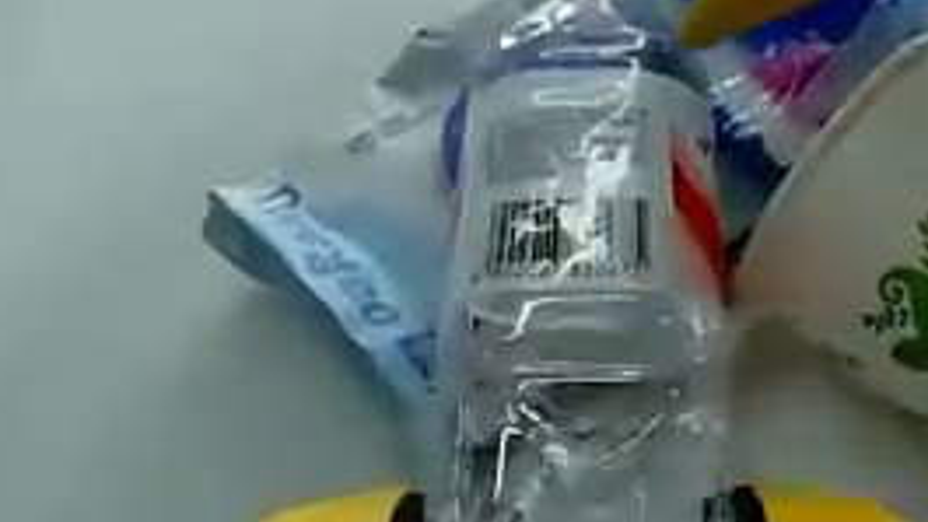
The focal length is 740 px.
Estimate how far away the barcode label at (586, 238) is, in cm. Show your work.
Real span ~ 2.7 cm
Endpoints: (488, 238), (649, 238)
Span in pixels = 649 - 488 = 161 px
Depth = focal length * real span / span in pixels = 740 * 2.7 / 161 = 12.4 cm
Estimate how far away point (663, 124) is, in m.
0.140
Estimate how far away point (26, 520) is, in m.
0.165
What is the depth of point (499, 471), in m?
0.106
